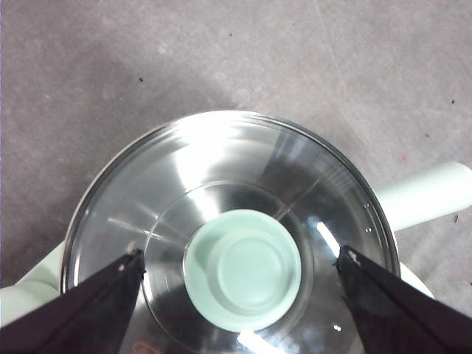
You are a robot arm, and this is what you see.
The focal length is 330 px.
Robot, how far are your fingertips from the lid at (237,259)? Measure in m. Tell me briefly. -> Estimated at 0.005 m.
